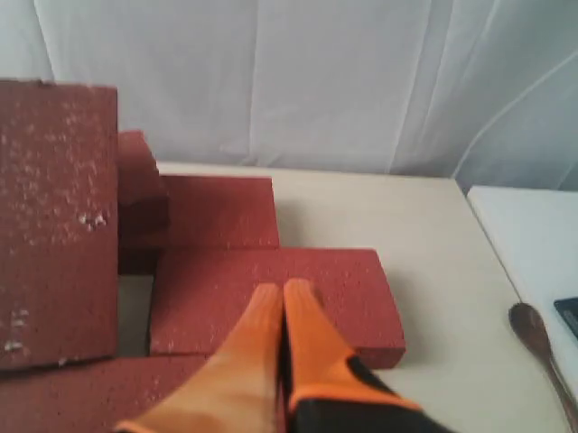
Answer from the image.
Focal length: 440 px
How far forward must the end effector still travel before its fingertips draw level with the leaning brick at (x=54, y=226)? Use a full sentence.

For the fingertips to be even with the leaning brick at (x=54, y=226), the arm must advance 8.9 inches.

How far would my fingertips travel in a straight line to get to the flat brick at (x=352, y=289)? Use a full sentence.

The gap from the gripper tips to the flat brick at (x=352, y=289) is around 13.3 inches.

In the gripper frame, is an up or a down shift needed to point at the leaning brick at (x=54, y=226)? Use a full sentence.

To aim directly at the leaning brick at (x=54, y=226), the end effector must shift, in its own frame, down.

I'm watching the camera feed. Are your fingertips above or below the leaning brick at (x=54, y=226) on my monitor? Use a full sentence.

The fingertips appear below the leaning brick at (x=54, y=226) in the image.

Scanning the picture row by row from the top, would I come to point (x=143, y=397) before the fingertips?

No.

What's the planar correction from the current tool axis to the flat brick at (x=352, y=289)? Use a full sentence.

In the gripper frame, pointing the fingers straight at the flat brick at (x=352, y=289) calls for a shift of 2.7 inches to the right and 6.7 inches down.

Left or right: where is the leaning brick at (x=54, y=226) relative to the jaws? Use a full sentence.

To grasp the leaning brick at (x=54, y=226), the jaws have to slide left.

